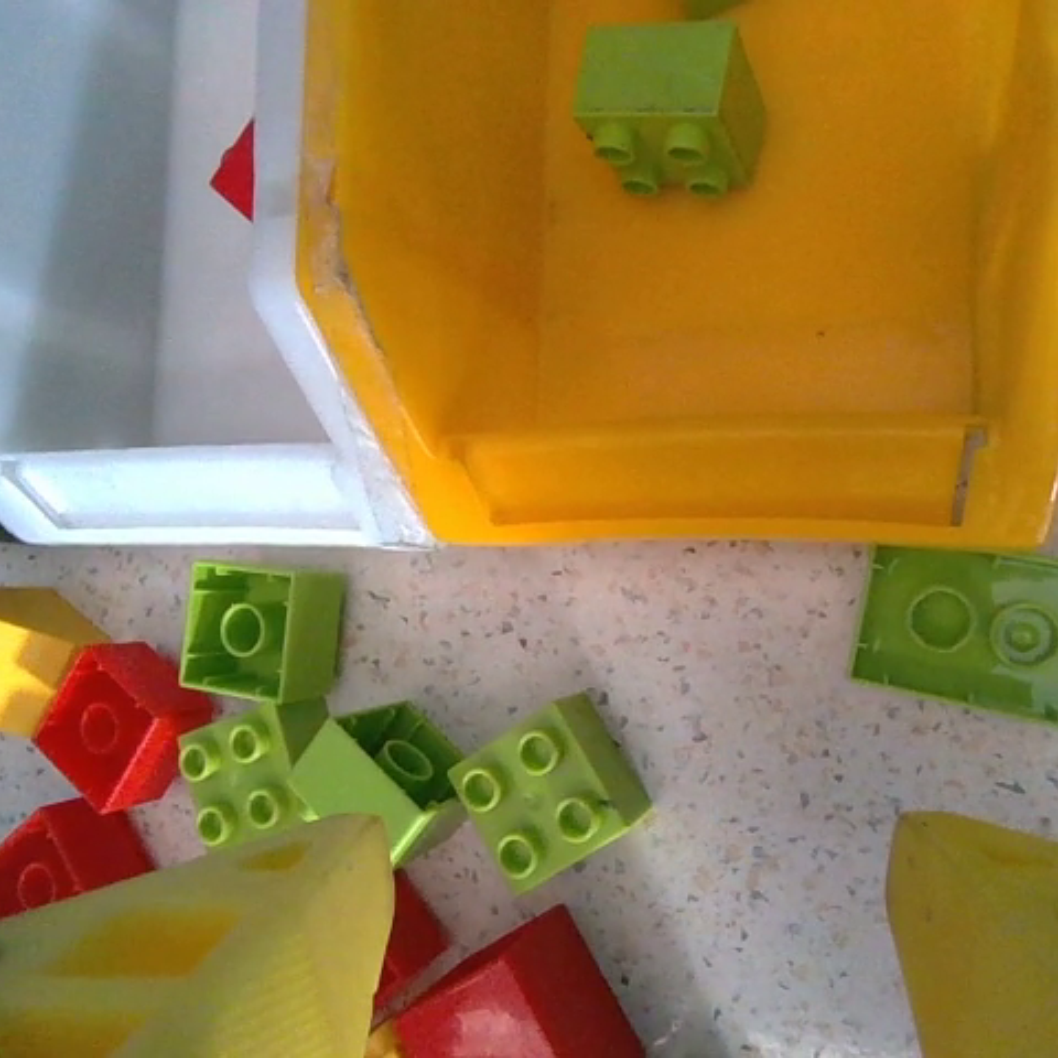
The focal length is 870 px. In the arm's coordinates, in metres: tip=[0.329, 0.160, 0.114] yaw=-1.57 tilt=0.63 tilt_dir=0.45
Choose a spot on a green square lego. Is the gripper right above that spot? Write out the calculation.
Green square lego: pixel (549, 792)
Going straight down, the gripper lands at: (776, 740)
Error right in the image ≈ -0.046 m
Error up in the image ≈ -0.010 m
Image right, in the arm's axes = (cos(yaw), sin(yaw)) = (cos(-1.57), sin(-1.57)) = (0.001, -1.000)
Image up, in the arm's axes = (-sin(yaw), cos(yaw)) = (1.000, 0.001)
Move = error right × image right + error up × image up = -0.046 × (0.001, -1.000) + (-0.010) × (1.000, 0.001) = (-0.010, 0.046) m
Goal = tip + move = (0.329, 0.160) + (-0.010, 0.046) = (0.319, 0.206) m
Distance to move = √((-0.010)² + 0.046²) = 0.047 m
Lined up (within 0.02 m)? 0.047 ≥ 0.02, so no
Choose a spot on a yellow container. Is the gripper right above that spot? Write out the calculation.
Yellow container: pixel (845, 351)
Going straight down, the gripper lands at: (776, 740)
Error right in the image ≈ 0.018 m
Error up in the image ≈ 0.084 m
Image right, in the arm's axes = (cos(yaw), sin(yaw)) = (cos(-1.57), sin(-1.57)) = (0.001, -1.000)
Image up, in the arm's axes = (-sin(yaw), cos(yaw)) = (1.000, 0.001)
Move = error right × image right + error up × image up = 0.018 × (0.001, -1.000) + 0.084 × (1.000, 0.001) = (0.084, -0.018) m
Goal = tip + move = (0.329, 0.160) + (0.084, -0.018) = (0.413, 0.142) m
Distance to move = √(0.084² + (-0.018)²) = 0.086 m
Lined up (within 0.02 m)? 0.086 ≥ 0.02, so no
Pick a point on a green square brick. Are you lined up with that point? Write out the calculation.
Green square brick: pixel (236, 759)
Going straight down, the gripper lands at: (776, 740)
Error right in the image ≈ -0.126 m
Error up in the image ≈ -0.006 m
Image right, in the arm's axes = (cos(yaw), sin(yaw)) = (cos(-1.57), sin(-1.57)) = (0.001, -1.000)
Image up, in the arm's axes = (-sin(yaw), cos(yaw)) = (1.000, 0.001)
Move = error right × image right + error up × image up = -0.126 × (0.001, -1.000) + (-0.006) × (1.000, 0.001) = (-0.006, 0.126) m
Goal = tip + move = (0.329, 0.160) + (-0.006, 0.126) = (0.323, 0.286) m
Distance to move = √((-0.006)² + 0.126²) = 0.126 m
Lined up (within 0.02 m)? 0.126 ≥ 0.02, so no
